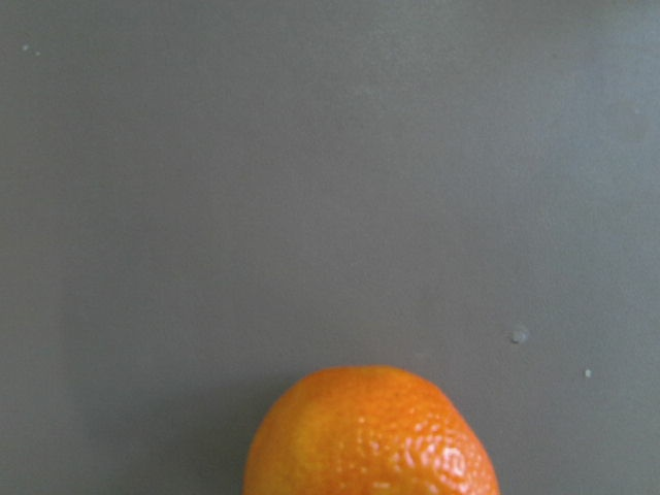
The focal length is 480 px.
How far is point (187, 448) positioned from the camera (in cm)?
16.7

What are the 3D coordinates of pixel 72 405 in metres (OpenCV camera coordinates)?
(-0.091, 0.056, 0.167)

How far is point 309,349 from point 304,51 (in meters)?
0.11

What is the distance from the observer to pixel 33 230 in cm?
16.9

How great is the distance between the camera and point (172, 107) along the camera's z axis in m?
0.17

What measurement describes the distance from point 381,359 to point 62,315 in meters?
0.11

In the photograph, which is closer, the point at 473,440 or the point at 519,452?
the point at 473,440

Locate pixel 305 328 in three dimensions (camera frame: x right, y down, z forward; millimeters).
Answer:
(-9, 29, 169)

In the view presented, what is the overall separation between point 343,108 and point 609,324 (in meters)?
0.12

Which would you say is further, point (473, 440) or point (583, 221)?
point (583, 221)

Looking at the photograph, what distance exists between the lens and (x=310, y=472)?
0.12 metres

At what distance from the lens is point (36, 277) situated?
0.17 metres

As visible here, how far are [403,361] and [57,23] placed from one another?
17.4cm

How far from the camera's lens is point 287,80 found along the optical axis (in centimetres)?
17.2

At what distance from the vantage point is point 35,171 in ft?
0.56

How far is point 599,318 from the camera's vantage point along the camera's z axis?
170mm

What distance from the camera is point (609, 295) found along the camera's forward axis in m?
0.17

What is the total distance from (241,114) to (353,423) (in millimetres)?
112

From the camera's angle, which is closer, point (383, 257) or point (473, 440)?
point (473, 440)

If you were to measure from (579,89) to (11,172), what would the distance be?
20.6cm

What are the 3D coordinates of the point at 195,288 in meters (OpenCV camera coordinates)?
(-0.048, 0.015, 0.169)
